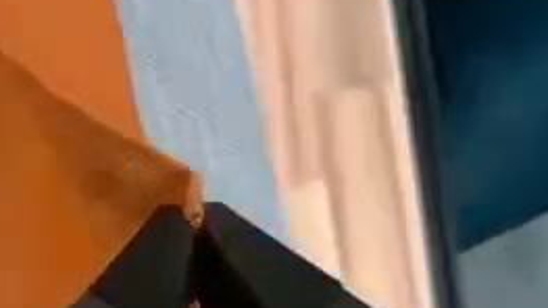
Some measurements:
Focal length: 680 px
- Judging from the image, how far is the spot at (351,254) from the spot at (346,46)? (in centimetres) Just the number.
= 10
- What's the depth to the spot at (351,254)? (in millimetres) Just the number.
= 325
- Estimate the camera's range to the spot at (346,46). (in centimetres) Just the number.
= 32
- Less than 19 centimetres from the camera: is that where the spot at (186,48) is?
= No.
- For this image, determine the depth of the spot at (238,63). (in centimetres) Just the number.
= 29
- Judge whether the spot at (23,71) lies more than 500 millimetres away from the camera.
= No.
